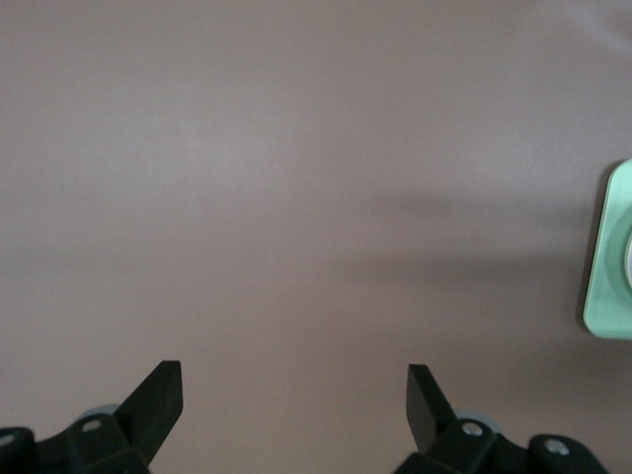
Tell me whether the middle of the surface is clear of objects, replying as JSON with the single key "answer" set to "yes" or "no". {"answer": "yes"}
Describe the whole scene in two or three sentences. A smooth, greyish-brown surface with soft reflections fills most of the view. Two black gripper fingers reach in from the bottom edge, one on the left and one on the right. Part of a mint-green object with rounded corners is visible at the right edge.
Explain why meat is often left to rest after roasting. Resting lets the juices settle and thicken, so less is lost when the meat is carved.
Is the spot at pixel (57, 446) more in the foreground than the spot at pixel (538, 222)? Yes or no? Yes
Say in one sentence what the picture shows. The picture shows a robot gripper's two black fingers over a mostly bare, smooth surface, with a pale green object partly cut off at the right edge.
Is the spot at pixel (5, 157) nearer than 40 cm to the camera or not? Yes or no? No
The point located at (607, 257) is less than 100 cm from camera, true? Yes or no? Yes
